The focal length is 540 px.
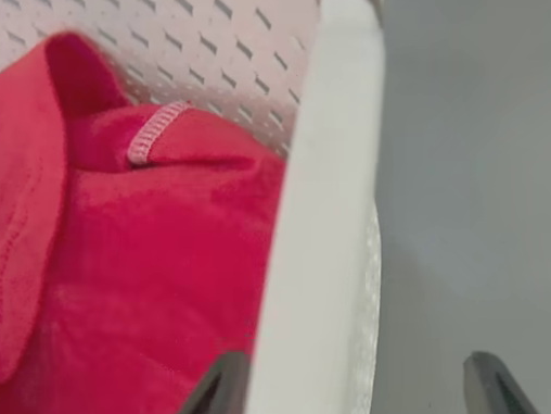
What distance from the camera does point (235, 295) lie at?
15.8 cm

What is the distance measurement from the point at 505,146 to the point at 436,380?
114mm

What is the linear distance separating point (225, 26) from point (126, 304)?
0.090m

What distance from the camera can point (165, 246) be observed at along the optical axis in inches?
6.48

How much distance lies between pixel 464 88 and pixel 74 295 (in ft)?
0.658

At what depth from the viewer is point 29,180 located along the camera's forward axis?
168 millimetres

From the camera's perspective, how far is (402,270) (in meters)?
0.234

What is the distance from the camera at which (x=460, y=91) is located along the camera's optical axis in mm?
265

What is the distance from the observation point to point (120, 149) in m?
0.181

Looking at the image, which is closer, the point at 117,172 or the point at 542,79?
the point at 117,172

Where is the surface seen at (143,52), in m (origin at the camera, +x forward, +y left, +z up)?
(0.202, 0.044, 0.051)

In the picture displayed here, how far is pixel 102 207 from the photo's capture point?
0.168m

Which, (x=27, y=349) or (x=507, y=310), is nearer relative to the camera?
(x=27, y=349)

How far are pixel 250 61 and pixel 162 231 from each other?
61mm

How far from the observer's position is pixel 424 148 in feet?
0.843

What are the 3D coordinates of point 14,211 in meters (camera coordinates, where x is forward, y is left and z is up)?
(0.164, 0.073, -0.002)

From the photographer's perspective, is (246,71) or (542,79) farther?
(542,79)

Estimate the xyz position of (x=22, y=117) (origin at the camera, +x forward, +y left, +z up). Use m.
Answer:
(0.179, 0.075, 0.025)

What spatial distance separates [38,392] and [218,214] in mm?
73

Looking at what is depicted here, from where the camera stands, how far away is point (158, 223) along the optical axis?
16.6 cm

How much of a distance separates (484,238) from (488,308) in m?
0.032
